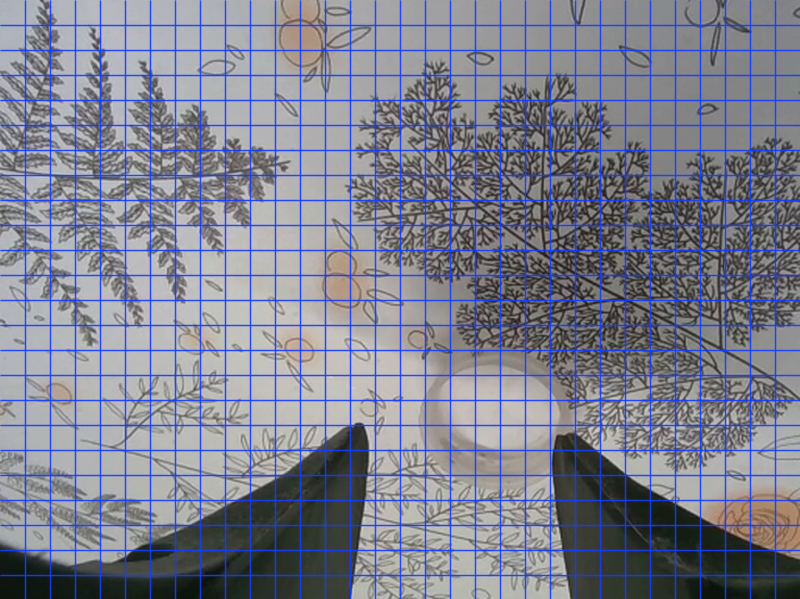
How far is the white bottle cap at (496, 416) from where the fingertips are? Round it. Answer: 3 cm
